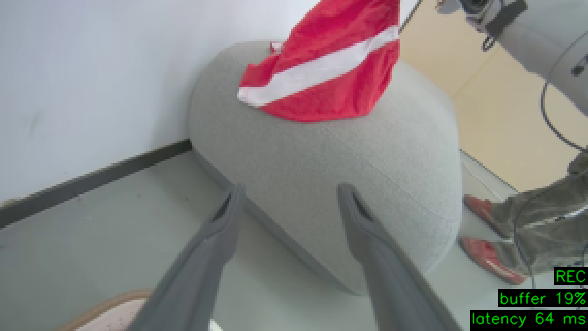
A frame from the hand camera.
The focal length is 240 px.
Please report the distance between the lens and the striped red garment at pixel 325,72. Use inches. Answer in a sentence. From where the picture was taken, the striped red garment at pixel 325,72 is about 14.6 inches away.
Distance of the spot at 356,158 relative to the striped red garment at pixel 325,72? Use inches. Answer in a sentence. The actual distance between the striped red garment at pixel 325,72 and the spot at 356,158 is close to 5.7 inches.
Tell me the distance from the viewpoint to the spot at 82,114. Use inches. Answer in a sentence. The z-distance from the camera to the spot at 82,114 is 15.1 inches.
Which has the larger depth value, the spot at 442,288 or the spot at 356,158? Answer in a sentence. Of the spot at 442,288 and the spot at 356,158, the more remote from the camera is the spot at 442,288.
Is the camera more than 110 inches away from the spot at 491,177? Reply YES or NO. NO
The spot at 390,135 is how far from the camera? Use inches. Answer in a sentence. The estimated depth of the spot at 390,135 from the camera is 16.1 inches.
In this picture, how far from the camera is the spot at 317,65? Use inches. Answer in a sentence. The camera is separated from the spot at 317,65 by 14.6 inches.
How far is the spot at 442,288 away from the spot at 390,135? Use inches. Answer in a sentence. From the spot at 442,288 to the spot at 390,135 it is 26.3 inches.
